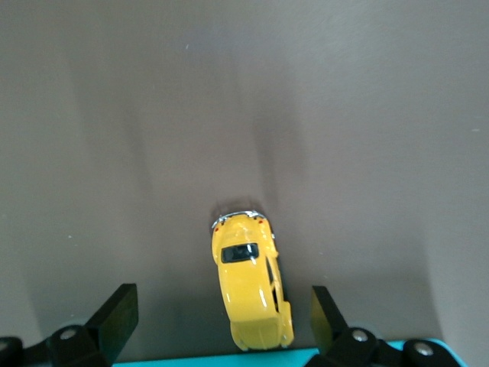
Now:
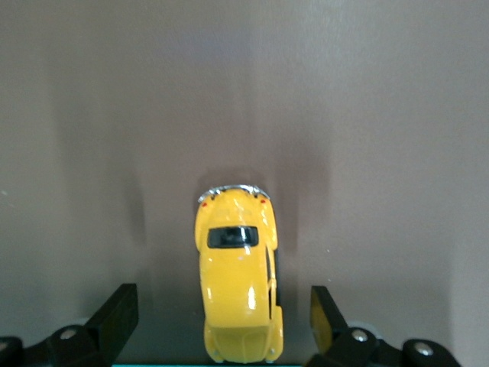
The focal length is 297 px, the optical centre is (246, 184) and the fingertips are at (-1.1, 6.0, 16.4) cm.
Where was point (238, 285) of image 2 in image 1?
[248, 288]
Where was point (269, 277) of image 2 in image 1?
[271, 280]
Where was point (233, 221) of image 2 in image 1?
[239, 240]
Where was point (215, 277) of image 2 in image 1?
[231, 284]
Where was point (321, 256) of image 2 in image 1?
[316, 258]
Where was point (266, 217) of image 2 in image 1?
[265, 233]
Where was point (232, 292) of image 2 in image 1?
[244, 294]
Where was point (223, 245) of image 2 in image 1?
[233, 260]
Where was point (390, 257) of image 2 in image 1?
[374, 253]
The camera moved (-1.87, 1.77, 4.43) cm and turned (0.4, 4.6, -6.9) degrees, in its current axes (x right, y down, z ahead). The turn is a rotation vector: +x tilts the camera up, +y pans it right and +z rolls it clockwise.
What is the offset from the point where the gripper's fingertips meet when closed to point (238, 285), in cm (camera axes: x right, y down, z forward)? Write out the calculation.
Match in image 1: (248, 288)
Lens distortion: small
Corrected for the turn = (248, 288) rotated by (-0.4, -4.6, 6.9) degrees = (211, 289)
Shift in x = 211 − 238 = -27 px
Pixels from centre = 211 − 246 = -35 px
Depth = (focal length × move right − pixels from centre × move ahead) ÷ shift = (297 × (-1.87) − (-35) × 4.43) ÷ (-27) = (-555.39 − (-155.05)) ÷ (-27) = -400.34 ÷ (-27) = 14.8 cm
Right of the camera = (x − centre x) × depth ÷ focal length = (238 − 246) × 14.8 ÷ 297 = -0.4 cm
Down from the camera = (y − centre y) × depth ÷ focal length = (285 − 184) × 14.8 ÷ 297 = 5.0 cm
From the fingertips = (right, down, depth) − fingertips = (-0.4, 5.0, 14.8) − (-1.1, 6.0, 16.4) = (0.7, -1.0, -1.6) cm
Between the fingers? maybe
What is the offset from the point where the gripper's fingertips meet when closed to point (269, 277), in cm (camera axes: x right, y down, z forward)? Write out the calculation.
Match in image 1: (271, 280)
Lens distortion: small
Corrected for the turn = (271, 280) rotated by (-0.4, -4.6, 6.9) degrees = (235, 283)
Shift in x = 235 − 269 = -34 px
Pixels from centre = 235 − 246 = -11 px
Depth = (focal length × move right − pixels from centre × move ahead) ÷ shift = (297 × (-1.87) − (-11) × 4.43) ÷ (-34) = (-555.39 − (-48.73)) ÷ (-34) = -506.66 ÷ (-34) = 14.9 cm
Right of the camera = (x − centre x) × depth ÷ focal length = (269 − 246) × 14.9 ÷ 297 = 1.2 cm
Down from the camera = (y − centre y) × depth ÷ focal length = (277 − 184) × 14.9 ÷ 297 = 4.7 cm
From the fingertips = (right, down, depth) − fingertips = (1.2, 4.7, 14.9) − (-1.1, 6.0, 16.4) = (2.3, -1.3, -1.5) cm
Between the fingers? maybe
